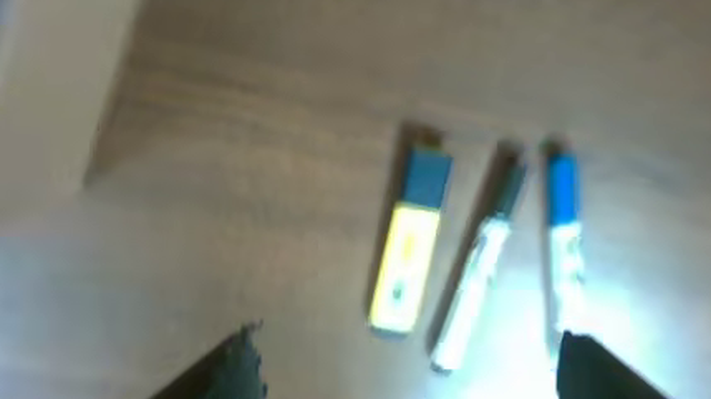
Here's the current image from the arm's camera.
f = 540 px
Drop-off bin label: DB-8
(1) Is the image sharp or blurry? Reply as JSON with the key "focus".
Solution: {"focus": "blurry"}
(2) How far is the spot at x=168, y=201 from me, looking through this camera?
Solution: Approximately 31.5 cm
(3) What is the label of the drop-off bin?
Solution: The drop-off bin is labeled DB-8.
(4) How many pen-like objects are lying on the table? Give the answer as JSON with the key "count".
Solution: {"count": 3}
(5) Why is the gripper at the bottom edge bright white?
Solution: The gripper parts at the bottom edge are actually dark, not bright white.
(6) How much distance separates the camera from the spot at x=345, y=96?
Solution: Approximately 29.3 cm
